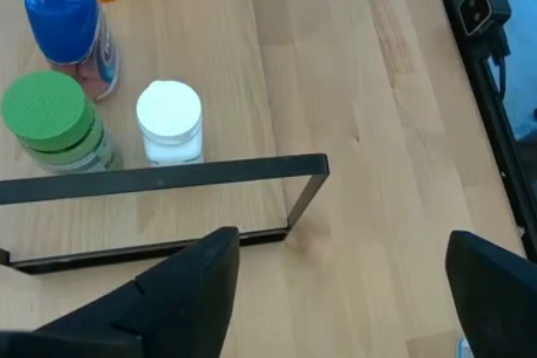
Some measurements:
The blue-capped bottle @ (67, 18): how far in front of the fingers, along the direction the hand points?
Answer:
I'd say 19.9 cm.
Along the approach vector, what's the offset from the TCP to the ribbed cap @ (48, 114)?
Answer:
Around 14.8 cm forward.
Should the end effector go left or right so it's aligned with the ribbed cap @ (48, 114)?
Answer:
Easy: left.
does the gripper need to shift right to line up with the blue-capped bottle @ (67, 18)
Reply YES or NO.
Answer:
NO.
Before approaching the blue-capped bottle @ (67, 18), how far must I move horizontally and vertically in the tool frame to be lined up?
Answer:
It's 16.1 cm left and 5.2 cm up.
